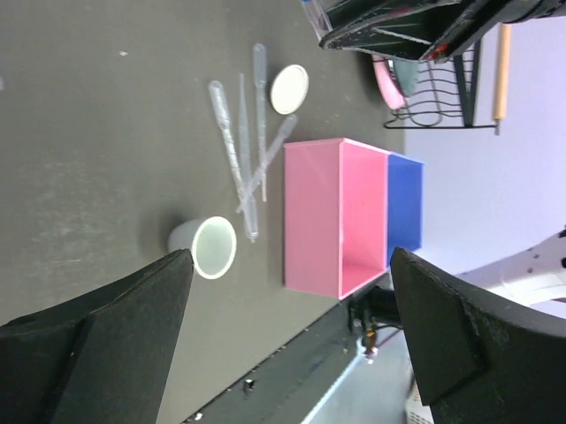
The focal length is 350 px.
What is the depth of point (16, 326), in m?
0.066
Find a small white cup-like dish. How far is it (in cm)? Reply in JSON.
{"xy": [209, 238], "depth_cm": 27.3}
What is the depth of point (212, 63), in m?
0.294
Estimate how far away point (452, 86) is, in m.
0.784
